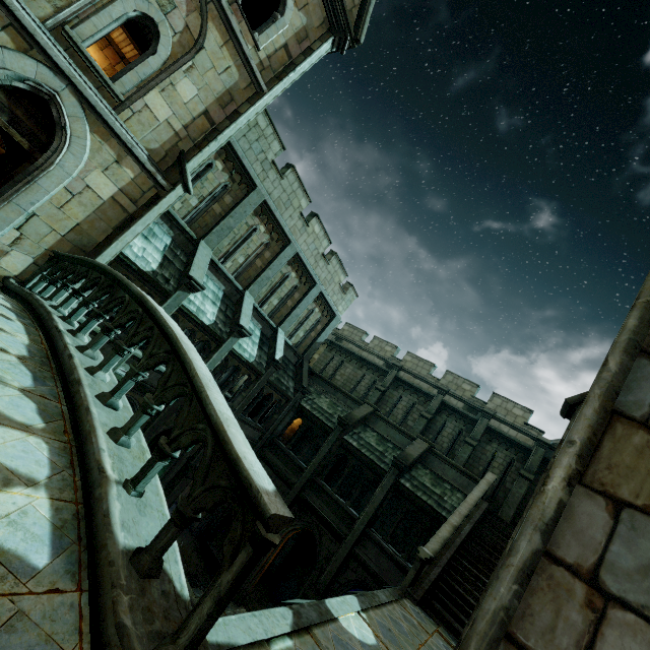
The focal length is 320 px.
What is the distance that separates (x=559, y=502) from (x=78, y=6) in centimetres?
1154

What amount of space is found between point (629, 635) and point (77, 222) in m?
10.9

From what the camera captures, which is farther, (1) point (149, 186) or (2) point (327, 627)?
(1) point (149, 186)

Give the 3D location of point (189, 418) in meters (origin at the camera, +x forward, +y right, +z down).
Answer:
(3.28, -1.37, 0.95)

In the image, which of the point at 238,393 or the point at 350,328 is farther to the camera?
the point at 350,328

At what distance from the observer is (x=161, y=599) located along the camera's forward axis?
2510 millimetres

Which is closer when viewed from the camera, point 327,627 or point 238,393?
point 327,627

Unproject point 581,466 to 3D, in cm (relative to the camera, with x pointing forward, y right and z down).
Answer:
(158, 125, 69)

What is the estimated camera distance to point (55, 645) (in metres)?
2.04

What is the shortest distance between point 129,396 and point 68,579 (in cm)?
1140

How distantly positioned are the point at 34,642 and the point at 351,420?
52.2 feet

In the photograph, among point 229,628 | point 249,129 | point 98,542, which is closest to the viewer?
point 98,542

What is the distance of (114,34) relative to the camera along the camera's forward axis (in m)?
13.3

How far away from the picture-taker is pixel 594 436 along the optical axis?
1.62 meters

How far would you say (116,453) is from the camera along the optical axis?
3291 millimetres

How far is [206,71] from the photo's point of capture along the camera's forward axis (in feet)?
30.1

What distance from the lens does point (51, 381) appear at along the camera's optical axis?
4070 mm

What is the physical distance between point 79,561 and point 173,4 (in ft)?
38.1

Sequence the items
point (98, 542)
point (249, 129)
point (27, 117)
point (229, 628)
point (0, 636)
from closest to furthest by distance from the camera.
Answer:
point (0, 636)
point (98, 542)
point (229, 628)
point (27, 117)
point (249, 129)

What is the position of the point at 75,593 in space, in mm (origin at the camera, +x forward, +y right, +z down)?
(2334, -1791, 1929)

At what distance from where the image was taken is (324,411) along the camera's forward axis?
1861 cm

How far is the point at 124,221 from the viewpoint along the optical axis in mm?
8891

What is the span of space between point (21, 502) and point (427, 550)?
10.3 metres
